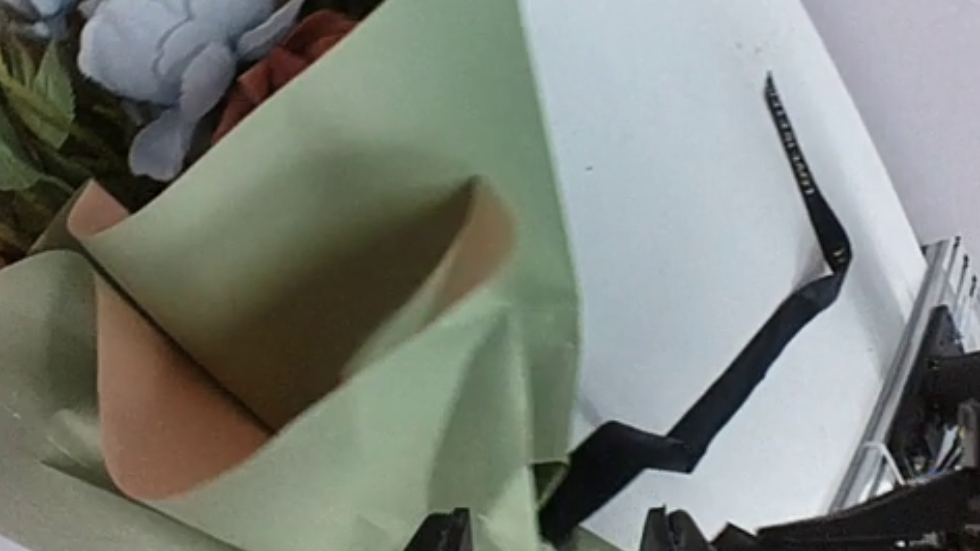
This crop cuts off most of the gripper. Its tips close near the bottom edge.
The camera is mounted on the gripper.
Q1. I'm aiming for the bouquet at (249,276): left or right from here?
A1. Left!

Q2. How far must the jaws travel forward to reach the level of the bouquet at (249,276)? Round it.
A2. 0.06 m more.

